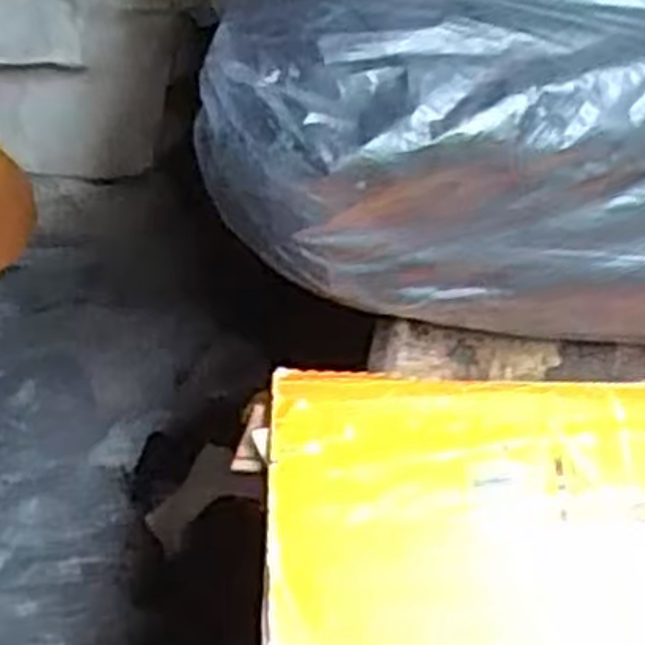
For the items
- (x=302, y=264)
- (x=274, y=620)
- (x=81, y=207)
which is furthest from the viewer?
(x=81, y=207)

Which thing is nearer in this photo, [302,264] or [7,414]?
[302,264]

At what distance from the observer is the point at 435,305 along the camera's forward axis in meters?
0.39

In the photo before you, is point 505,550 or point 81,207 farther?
point 81,207

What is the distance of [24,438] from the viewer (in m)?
1.03

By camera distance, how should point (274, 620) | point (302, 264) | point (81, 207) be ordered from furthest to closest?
point (81, 207)
point (302, 264)
point (274, 620)

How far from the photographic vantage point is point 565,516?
0.35m

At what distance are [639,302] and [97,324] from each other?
2.903ft

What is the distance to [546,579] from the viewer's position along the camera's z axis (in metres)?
0.34

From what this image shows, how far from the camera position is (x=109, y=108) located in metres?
1.10

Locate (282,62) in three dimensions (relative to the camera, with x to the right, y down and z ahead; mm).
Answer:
(-14, -89, 358)

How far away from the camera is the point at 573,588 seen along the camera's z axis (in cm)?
34.2

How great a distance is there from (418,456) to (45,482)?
2.485 ft

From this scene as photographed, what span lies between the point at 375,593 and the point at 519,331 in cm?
11.9

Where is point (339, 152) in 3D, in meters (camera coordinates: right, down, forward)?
(0.006, -0.057, 0.349)

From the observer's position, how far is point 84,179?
3.646ft

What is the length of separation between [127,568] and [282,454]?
0.73m

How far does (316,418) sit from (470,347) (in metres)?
0.08

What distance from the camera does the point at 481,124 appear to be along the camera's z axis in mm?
348

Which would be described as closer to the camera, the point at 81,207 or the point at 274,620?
the point at 274,620

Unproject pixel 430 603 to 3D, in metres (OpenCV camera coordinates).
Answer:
(0.035, 0.091, 0.341)

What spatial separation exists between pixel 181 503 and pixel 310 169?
75.0 centimetres

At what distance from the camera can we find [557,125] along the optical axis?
350 mm
